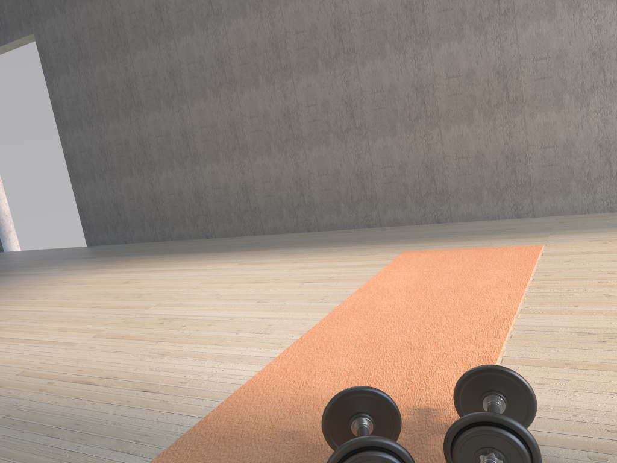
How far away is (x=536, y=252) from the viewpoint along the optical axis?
8.26 ft

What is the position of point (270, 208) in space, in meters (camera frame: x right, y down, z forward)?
(-0.29, -0.18, 4.17)

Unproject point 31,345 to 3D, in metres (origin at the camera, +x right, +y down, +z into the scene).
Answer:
(-1.27, 0.52, 2.45)

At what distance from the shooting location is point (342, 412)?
45.6 inches

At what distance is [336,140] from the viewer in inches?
148

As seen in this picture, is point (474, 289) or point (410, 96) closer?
point (474, 289)

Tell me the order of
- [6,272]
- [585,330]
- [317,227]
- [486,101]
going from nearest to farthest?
[585,330] < [486,101] < [317,227] < [6,272]

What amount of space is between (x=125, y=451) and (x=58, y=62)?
4484 millimetres

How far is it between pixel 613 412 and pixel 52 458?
1.41 m

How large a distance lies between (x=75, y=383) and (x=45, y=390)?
102 millimetres

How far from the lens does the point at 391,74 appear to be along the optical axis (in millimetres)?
3460

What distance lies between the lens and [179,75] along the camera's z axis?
14.0ft

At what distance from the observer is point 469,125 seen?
3303mm

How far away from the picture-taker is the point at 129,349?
217 centimetres

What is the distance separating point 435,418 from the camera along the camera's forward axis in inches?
51.4

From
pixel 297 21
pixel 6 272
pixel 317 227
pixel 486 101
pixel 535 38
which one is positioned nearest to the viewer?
pixel 535 38

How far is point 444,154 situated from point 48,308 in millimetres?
2574

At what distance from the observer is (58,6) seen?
474 cm

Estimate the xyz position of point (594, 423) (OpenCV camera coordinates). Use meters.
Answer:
(0.63, 0.43, 1.19)

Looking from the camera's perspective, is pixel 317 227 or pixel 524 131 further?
pixel 317 227

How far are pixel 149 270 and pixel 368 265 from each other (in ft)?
5.33

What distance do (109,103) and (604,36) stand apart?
3829 mm

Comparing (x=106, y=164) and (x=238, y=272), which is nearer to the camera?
(x=238, y=272)
